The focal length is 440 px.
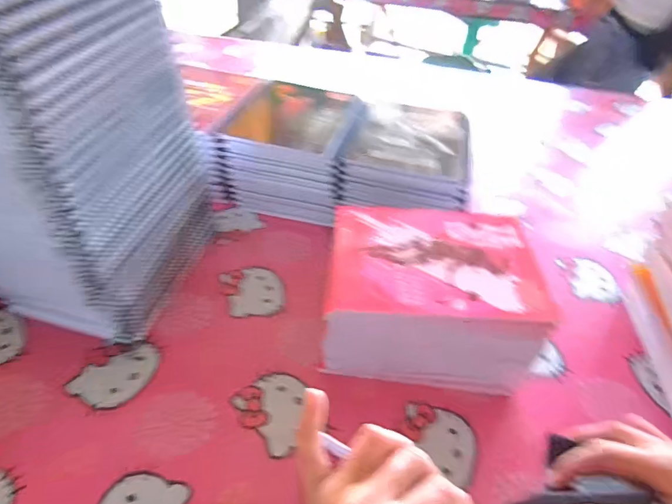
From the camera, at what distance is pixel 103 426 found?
399mm

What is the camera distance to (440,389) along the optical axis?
0.447m

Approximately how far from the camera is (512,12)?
191.2cm

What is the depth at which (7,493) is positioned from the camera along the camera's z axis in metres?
0.360

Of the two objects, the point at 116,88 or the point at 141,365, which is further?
the point at 141,365

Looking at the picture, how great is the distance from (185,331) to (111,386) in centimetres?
8.8

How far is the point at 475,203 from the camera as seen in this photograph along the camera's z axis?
702mm

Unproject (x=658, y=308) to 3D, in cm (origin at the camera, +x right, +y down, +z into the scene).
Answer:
(34.8, 6.1, 47.9)

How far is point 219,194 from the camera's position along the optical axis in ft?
2.063

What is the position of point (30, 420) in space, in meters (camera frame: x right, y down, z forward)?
(-0.275, 0.152, 0.400)

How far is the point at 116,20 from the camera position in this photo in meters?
0.349

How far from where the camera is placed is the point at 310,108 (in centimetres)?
63.1

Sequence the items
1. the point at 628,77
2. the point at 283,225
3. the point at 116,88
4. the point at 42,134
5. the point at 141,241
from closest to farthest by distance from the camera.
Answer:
the point at 42,134, the point at 116,88, the point at 141,241, the point at 283,225, the point at 628,77

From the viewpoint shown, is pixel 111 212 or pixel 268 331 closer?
pixel 111 212

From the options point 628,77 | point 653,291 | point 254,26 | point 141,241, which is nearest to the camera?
point 141,241

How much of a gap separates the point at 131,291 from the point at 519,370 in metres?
0.381

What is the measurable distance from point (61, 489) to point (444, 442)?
1.079ft

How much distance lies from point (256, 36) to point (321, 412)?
98.68 inches

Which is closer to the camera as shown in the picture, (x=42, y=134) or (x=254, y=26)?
(x=42, y=134)

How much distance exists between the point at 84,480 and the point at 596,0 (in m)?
2.011

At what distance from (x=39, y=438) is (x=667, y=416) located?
1.920 feet

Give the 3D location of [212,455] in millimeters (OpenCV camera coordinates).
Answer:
(-109, 180, 393)

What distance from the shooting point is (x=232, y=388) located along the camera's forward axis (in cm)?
43.9
